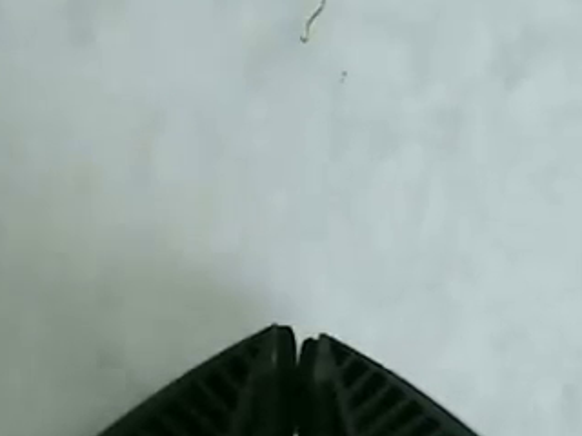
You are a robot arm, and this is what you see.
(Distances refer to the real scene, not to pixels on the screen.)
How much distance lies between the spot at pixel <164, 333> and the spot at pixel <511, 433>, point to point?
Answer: Just about 6.7 cm.
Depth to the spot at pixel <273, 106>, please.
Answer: It's 15.5 cm away.
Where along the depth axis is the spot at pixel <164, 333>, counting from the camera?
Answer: Estimated at 14.7 cm.
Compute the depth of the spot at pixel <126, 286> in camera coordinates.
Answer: It's about 14.8 cm away.
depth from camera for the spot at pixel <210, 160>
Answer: Its depth is about 15.2 cm.
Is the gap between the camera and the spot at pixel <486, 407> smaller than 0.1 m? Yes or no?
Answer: No.
